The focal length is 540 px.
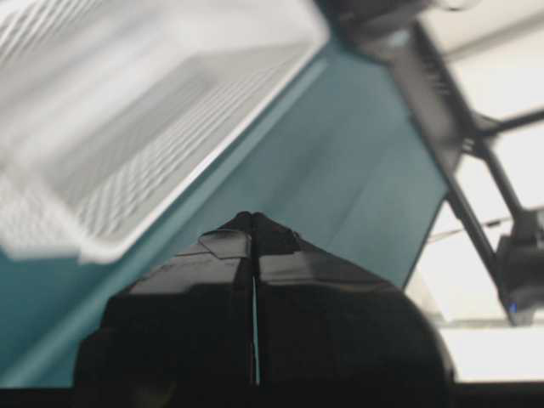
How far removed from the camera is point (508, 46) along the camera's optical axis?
1373 millimetres

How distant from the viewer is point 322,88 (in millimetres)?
655

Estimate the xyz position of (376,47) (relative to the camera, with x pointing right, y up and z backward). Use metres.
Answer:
(0.160, 0.215, -0.759)

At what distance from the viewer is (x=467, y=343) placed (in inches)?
82.95

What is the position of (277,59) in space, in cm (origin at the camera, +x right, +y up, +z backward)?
(1.4, 12.5, -48.0)

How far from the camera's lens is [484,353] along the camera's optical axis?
204.2cm

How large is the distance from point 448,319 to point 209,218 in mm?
1989

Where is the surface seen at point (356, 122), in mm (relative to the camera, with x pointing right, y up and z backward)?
(121, 100, -693)

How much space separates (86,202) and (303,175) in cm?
27.5

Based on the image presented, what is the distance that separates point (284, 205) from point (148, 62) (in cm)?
19.6

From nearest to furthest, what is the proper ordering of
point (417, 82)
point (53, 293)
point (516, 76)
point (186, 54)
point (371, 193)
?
1. point (53, 293)
2. point (186, 54)
3. point (371, 193)
4. point (417, 82)
5. point (516, 76)

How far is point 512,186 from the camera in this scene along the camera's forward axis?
0.928 meters

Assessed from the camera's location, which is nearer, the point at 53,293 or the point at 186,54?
the point at 53,293

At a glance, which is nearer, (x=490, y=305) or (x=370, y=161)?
(x=370, y=161)

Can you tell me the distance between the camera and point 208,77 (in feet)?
1.695

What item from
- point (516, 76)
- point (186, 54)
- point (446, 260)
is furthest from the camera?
point (446, 260)

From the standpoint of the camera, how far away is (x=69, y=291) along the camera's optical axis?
1.245 feet

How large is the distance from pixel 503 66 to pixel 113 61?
124.6 cm

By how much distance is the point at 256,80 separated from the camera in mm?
451

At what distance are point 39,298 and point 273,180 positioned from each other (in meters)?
0.266

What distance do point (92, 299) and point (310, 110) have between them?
0.346 m

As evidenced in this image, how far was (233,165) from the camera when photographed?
519 mm

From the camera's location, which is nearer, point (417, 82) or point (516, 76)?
point (417, 82)
